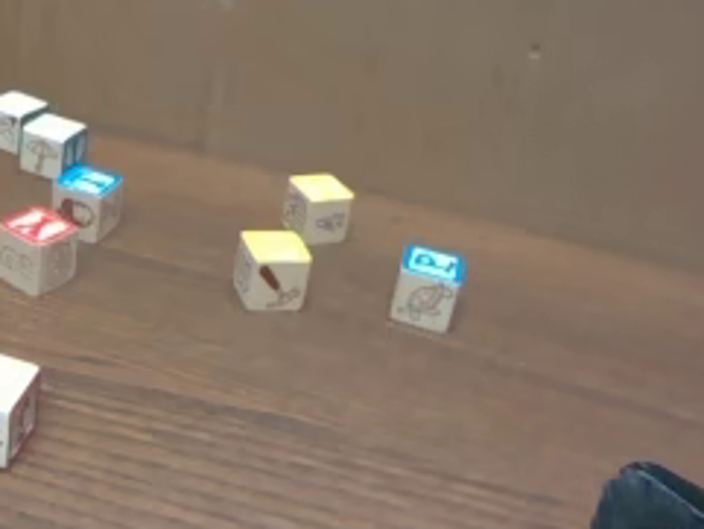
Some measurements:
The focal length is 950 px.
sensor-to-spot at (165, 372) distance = 43 cm.
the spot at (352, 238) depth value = 58 cm.
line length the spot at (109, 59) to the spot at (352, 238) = 21 cm.
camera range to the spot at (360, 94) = 62 cm.
